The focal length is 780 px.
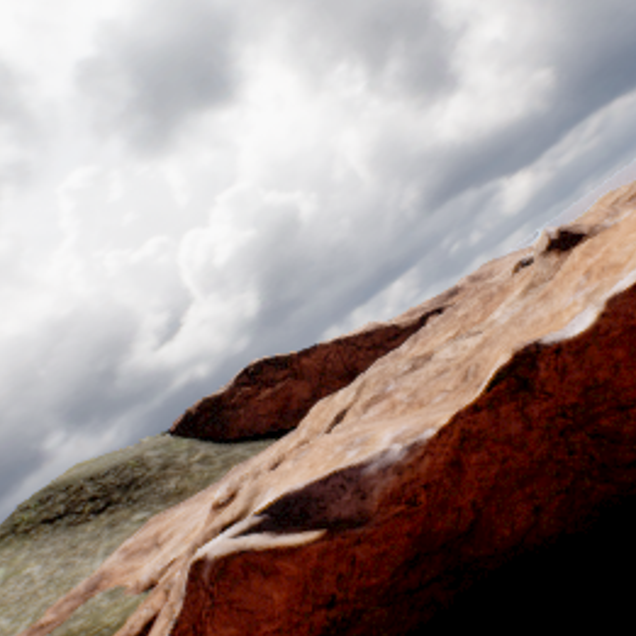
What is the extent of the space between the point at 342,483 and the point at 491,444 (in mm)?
4568

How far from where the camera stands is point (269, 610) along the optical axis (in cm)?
2172

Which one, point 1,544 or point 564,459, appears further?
point 1,544

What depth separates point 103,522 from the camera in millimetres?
56602

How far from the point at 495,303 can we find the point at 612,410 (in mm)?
26908

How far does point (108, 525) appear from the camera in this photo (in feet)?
183

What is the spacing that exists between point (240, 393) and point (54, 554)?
22157 mm

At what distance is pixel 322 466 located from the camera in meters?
24.2

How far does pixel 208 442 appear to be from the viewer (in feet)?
224

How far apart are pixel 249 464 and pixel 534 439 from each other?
2887 centimetres

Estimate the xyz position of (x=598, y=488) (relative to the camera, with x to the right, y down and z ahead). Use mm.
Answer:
(9090, 5535, 24946)

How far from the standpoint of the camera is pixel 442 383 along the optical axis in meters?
31.0

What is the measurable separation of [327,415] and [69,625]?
50.3 feet

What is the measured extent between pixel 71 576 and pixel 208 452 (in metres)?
18.6

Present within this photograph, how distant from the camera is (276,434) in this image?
219ft

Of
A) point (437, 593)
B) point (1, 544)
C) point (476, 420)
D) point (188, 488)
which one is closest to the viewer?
point (476, 420)

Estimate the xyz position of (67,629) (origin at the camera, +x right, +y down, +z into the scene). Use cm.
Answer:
(-1121, 1408, 3607)

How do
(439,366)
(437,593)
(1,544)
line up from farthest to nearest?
1. (1,544)
2. (439,366)
3. (437,593)

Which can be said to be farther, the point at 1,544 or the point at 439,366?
the point at 1,544

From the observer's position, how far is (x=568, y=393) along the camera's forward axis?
23.4m

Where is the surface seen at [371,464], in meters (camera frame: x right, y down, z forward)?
(1.62, 4.30, 22.88)

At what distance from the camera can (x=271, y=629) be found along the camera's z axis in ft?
71.7
